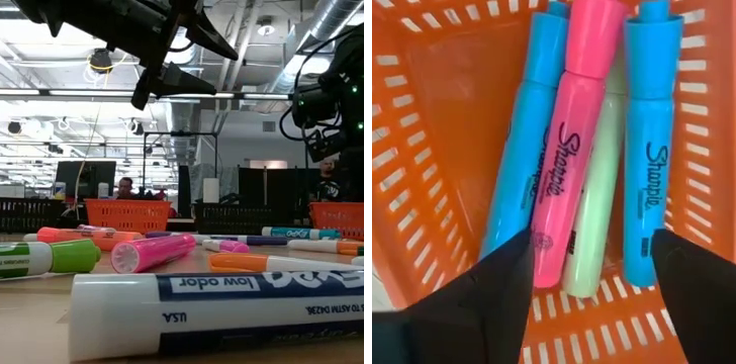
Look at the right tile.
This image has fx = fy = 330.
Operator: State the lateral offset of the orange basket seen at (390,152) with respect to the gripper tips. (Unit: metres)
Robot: Around 0.065 m left.
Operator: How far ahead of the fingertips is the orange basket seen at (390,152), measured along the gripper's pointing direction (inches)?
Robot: 0.2 in forward.
